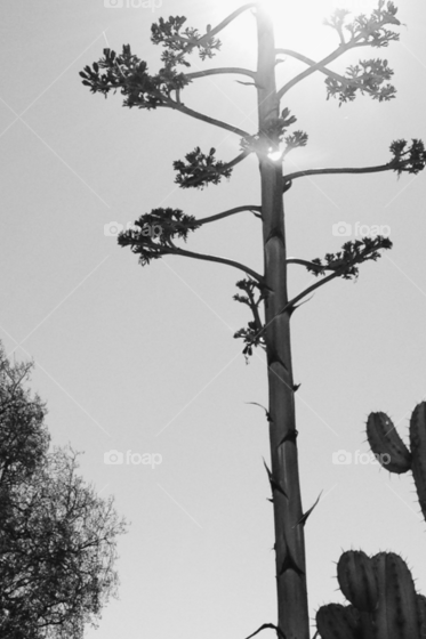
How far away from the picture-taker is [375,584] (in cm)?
448

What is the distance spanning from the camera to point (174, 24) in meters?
9.89

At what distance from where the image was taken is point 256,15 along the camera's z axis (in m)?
10.2

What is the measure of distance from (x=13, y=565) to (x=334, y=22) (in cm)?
1361

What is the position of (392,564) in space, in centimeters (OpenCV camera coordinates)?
(79, 105, 449)

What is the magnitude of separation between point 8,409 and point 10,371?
2.75ft

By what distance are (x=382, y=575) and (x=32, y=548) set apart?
16959 millimetres

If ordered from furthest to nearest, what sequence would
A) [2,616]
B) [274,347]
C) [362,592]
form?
[2,616]
[274,347]
[362,592]

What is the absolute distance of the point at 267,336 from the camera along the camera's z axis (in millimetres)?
8632

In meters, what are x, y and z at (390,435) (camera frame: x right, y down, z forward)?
(0.81, 0.52, 4.59)

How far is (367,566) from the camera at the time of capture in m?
4.51

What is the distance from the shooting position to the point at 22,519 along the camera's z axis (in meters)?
20.7

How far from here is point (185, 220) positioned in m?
9.58

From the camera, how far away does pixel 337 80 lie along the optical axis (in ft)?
33.6

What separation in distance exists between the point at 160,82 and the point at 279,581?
488 cm

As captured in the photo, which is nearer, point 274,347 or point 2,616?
point 274,347

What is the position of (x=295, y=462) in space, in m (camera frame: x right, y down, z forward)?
(0.67, 1.12, 8.14)

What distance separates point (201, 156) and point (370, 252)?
6.30ft

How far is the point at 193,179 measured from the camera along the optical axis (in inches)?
383

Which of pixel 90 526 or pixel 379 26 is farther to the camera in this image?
pixel 90 526

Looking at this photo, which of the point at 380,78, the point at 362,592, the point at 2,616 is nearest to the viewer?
the point at 362,592

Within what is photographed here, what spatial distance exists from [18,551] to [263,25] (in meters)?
13.3

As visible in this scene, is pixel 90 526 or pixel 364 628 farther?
pixel 90 526
